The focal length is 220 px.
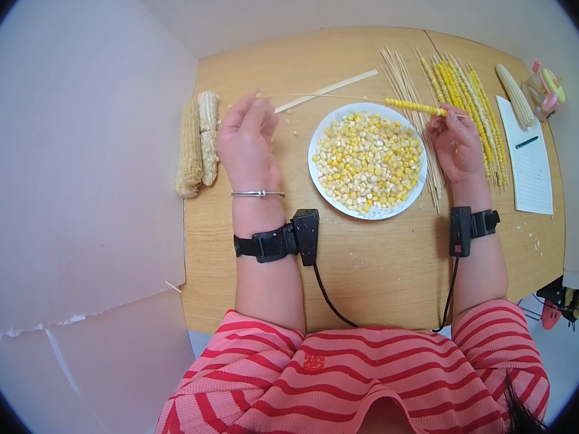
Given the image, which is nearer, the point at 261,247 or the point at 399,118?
the point at 261,247

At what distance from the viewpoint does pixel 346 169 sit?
0.306 meters

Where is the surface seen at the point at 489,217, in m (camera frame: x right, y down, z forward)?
(0.293, 0.005, 0.227)

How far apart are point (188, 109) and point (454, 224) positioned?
1.535 feet

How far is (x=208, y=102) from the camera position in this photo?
1.208 ft

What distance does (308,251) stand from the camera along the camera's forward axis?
0.918 feet

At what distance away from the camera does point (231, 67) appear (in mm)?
397

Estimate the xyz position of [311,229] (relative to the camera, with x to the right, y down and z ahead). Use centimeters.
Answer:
(2.7, 1.5, 27.2)

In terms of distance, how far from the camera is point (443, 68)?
286 mm

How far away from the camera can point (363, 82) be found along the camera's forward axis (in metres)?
0.342

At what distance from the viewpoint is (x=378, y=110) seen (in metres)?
0.305

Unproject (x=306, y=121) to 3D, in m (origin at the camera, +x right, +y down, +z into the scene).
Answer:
(0.030, -0.164, 0.357)

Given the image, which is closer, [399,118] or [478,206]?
[478,206]

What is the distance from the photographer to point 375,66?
338 mm

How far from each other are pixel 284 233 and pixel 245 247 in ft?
0.166

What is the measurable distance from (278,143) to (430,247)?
1.011ft

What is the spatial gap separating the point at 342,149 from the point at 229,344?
30.1 cm

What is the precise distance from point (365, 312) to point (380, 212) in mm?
163

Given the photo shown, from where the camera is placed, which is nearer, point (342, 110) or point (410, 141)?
point (410, 141)

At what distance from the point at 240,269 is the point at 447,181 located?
348 millimetres

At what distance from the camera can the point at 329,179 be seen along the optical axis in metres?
0.314
